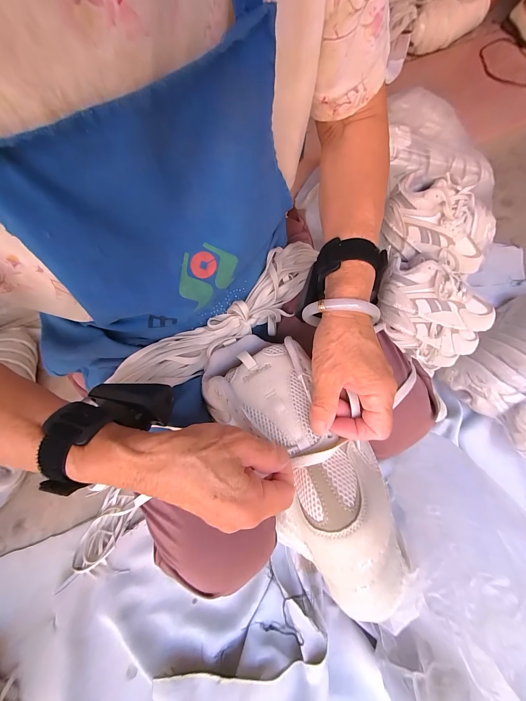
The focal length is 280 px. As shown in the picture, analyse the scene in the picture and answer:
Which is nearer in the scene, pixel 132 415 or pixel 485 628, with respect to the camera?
pixel 132 415

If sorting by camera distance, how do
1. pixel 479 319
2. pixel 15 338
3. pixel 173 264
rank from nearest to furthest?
pixel 173 264, pixel 479 319, pixel 15 338

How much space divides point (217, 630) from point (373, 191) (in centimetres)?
79.5

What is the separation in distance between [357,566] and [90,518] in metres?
0.691

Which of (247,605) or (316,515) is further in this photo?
(247,605)

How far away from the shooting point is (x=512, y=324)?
0.676 metres

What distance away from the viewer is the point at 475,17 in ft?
3.942

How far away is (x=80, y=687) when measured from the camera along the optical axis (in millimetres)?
540

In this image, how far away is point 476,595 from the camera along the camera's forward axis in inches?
11.60

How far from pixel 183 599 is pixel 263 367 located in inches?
24.48

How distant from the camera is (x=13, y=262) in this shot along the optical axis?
0.680 feet

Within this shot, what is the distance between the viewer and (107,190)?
0.179 meters

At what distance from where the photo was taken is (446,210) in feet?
1.642

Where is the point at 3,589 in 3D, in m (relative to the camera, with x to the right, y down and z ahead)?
(-0.571, 0.526, 0.610)

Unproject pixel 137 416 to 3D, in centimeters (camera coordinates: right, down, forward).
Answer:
(-10.2, 5.4, 22.4)

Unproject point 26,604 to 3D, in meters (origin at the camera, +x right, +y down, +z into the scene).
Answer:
(-0.511, 0.550, 0.599)

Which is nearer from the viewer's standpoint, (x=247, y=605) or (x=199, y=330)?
(x=199, y=330)

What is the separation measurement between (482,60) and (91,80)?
1.876m

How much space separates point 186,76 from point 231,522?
27.0 cm

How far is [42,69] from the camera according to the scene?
126 mm

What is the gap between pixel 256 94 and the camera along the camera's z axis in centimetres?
19.4

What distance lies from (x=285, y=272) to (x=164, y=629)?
72.9 cm

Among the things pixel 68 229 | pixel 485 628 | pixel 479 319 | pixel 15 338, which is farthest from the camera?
pixel 15 338
